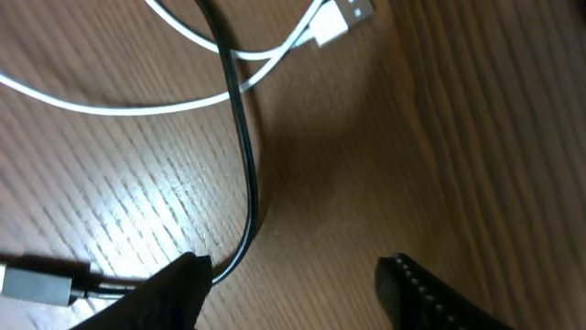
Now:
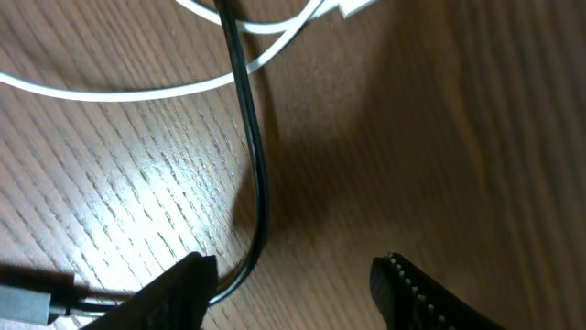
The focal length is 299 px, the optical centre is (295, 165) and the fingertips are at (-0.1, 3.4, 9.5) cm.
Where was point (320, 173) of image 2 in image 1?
[301, 174]
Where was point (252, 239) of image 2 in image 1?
[244, 232]
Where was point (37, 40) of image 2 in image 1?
[66, 65]
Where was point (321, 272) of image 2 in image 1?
[304, 260]
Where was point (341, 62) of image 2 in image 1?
[318, 83]
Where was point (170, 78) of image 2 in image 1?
[176, 96]
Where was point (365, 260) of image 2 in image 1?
[342, 250]
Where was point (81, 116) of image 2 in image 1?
[100, 128]
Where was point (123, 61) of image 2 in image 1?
[137, 82]
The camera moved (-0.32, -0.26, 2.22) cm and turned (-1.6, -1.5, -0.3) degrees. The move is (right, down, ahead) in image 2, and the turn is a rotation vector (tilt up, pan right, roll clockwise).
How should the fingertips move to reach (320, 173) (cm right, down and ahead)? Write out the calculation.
Same point in image 1: (301, 174)
Lens distortion: small
Without the rotation = (301, 174) rotated by (1.6, 1.5, 0.3) degrees = (309, 166)
Parallax in x = 309 - 320 = -11 px
Pixels from centre = 309 - 295 = 14 px
Depth = (focal length * move right - pixels from centre * move ahead) / parallax = (299 * (-0.32) - 14 * 2.22) / (-11) = (-95.68 - 31.08) / (-11) = -126.76 / (-11) = 11.5 cm
Right of the camera = (x - centre x) * depth / focal length = (320 - 295) * 11.5 / 299 = 1.0 cm
Down from the camera = (y - centre y) * depth / focal length = (173 - 165) * 11.5 / 299 = 0.3 cm
Offset = (right, down, depth) - fingertips = (1.0, 0.3, 11.5) - (-0.1, 3.4, 9.5) = (1.1, -3.1, 2.0) cm
Between the fingers? no
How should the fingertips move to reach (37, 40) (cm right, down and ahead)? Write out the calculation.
Same point in image 1: (66, 65)
Lens distortion: small
Without the rotation = (66, 65) rotated by (1.6, 1.5, 0.3) degrees = (77, 57)
Parallax in x = 77 - 37 = 40 px
Pixels from centre = 77 - 295 = -218 px
Depth = (focal length * move right - pixels from centre * move ahead) / parallax = (299 * (-0.32) - (-218) * 2.22) / 40 = (-95.68 - (-483.96)) / 40 = 388.28 / 40 = 9.7 cm
Right of the camera = (x - centre x) * depth / focal length = (37 - 295) * 9.7 / 299 = -8.4 cm
Down from the camera = (y - centre y) * depth / focal length = (40 - 165) * 9.7 / 299 = -4.1 cm
Offset = (right, down, depth) - fingertips = (-8.4, -4.1, 9.7) - (-0.1, 3.4, 9.5) = (-8.3, -7.5, 0.2) cm
Between the fingers? no
